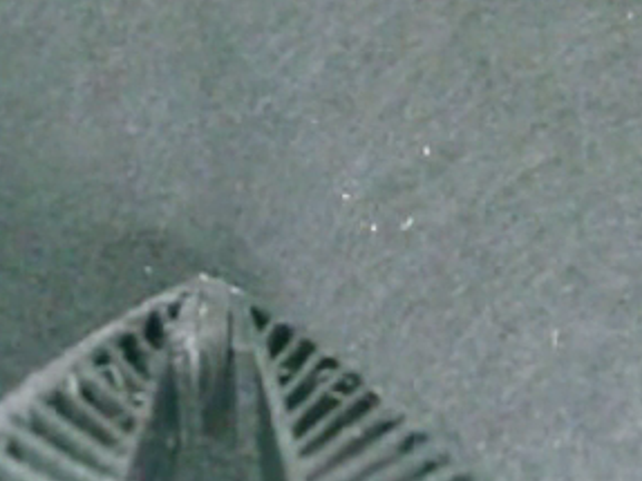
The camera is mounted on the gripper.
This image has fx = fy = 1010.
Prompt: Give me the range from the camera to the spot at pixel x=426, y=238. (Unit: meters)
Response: I'd say 0.149 meters.

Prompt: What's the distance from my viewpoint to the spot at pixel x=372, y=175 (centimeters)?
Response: It's about 15.1 centimeters away.

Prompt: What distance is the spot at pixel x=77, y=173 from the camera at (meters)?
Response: 0.154 meters from the camera.

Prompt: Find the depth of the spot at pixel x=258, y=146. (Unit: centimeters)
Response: About 15.2 centimeters.

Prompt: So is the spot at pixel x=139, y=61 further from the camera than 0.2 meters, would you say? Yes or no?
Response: no

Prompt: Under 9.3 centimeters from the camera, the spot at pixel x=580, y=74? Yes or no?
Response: no

